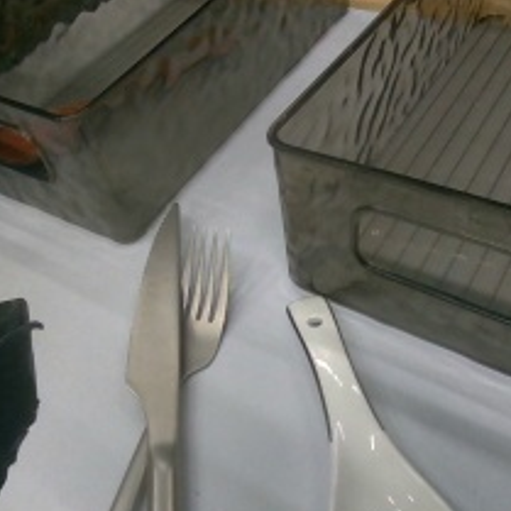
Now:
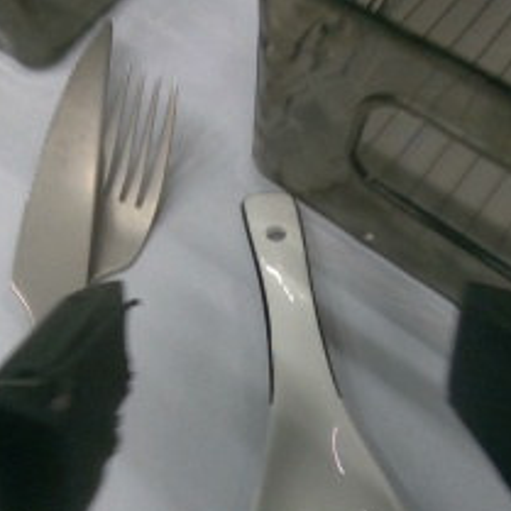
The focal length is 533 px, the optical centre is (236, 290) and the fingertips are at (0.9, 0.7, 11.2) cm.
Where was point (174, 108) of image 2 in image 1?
[229, 250]
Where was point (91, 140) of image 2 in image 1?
[172, 281]
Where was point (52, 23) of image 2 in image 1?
[136, 211]
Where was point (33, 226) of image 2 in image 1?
[136, 344]
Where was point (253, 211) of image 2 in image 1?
[295, 310]
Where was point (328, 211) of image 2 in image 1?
[352, 302]
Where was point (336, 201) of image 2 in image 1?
[355, 293]
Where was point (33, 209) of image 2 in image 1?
[135, 334]
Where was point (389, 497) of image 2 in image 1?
[438, 502]
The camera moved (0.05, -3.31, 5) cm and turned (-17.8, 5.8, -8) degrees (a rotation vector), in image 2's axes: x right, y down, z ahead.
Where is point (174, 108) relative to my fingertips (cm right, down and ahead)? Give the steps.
Same point in image 1: (229, 250)
Lens distortion: small
Corrected for the turn = (229, 250) rotated by (17.8, -5.8, 8) degrees = (190, 69)
Parallax in y = 69 − 108 = -39 px
Pixels from centre = 69 − 290 = -221 px
Depth = (focal length × move down − pixels from centre × move ahead) / parallax = (533 × (-3.31) − (-221) × 5) / (-39) = (-1764.23 − (-1105)) / (-39) = -659.23 / (-39) = 16.9 cm
Right of the camera = (x − centre x) × depth / focal length = (174 − 236) × 16.9 / 533 = -2.0 cm
Down from the camera = (y − centre y) × depth / focal length = (108 − 290) × 16.9 / 533 = -5.8 cm
From the fingertips = (right, down, depth) − fingertips = (-2.0, -5.8, 16.9) − (0.9, 0.7, 11.2) = (-2.9, -6.5, 5.7) cm
Between the fingers? no
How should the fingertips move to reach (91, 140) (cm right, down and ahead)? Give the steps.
Same point in image 1: (172, 281)
Lens distortion: small
Corrected for the turn = (172, 281) rotated by (17.8, -5.8, 8) degrees = (125, 94)
Parallax in y = 94 − 140 = -46 px
Pixels from centre = 94 − 290 = -196 px
Depth = (focal length × move down − pixels from centre × move ahead) / parallax = (533 × (-3.31) − (-196) × 5) / (-46) = (-1764.23 − (-980)) / (-46) = -784.23 / (-46) = 17.0 cm
Right of the camera = (x − centre x) × depth / focal length = (91 − 236) × 17.0 / 533 = -4.6 cm
Down from the camera = (y − centre y) × depth / focal length = (140 − 290) × 17.0 / 533 = -4.8 cm
From the fingertips = (right, down, depth) − fingertips = (-4.6, -4.8, 17.0) − (0.9, 0.7, 11.2) = (-5.5, -5.5, 5.8) cm
Between the fingers? no
